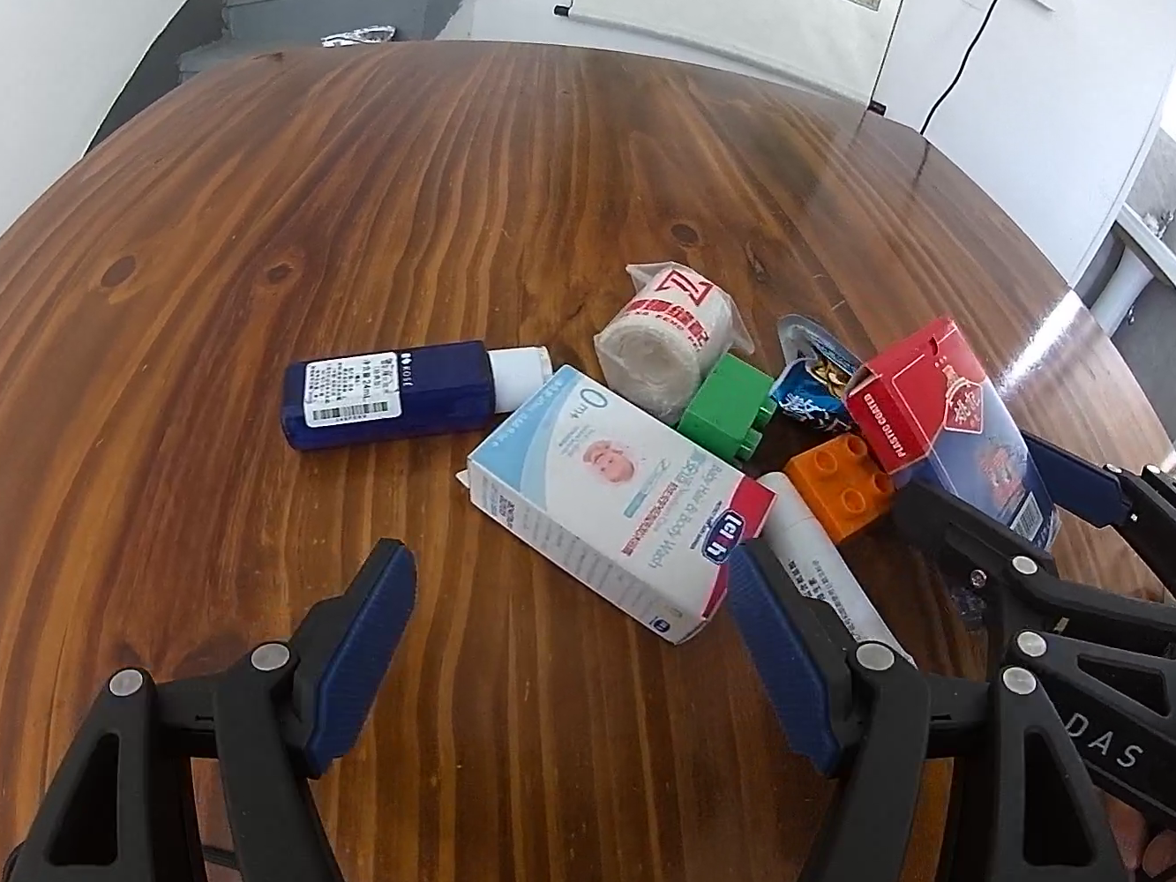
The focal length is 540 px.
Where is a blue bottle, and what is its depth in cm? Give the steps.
Position in the image: (387, 395)
Edges: (410, 348), (421, 434)
Size in the image = √((421 - 410)² + (434 - 348)²) = 87 px
Physical size ≈ 2.7 cm
Depth = focal length × physical size / size in the image = 540 × 2.7 / 87 = 16.8 cm
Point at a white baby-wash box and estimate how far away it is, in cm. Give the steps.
Position in the image: (621, 497)
Edges: (567, 572), (666, 426)
Size in the image = √((666 - 567)² + (572 - 426)²) = 176 px
Physical size ≈ 4.8 cm
Depth = focal length × physical size / size in the image = 540 × 4.8 / 176 = 14.7 cm
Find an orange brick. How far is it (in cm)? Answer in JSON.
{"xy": [837, 483], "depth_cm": 15.2}
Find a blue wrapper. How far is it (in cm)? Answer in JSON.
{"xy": [811, 391], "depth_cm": 17.6}
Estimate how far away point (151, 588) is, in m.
0.123
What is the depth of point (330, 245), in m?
0.233
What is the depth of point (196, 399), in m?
0.169
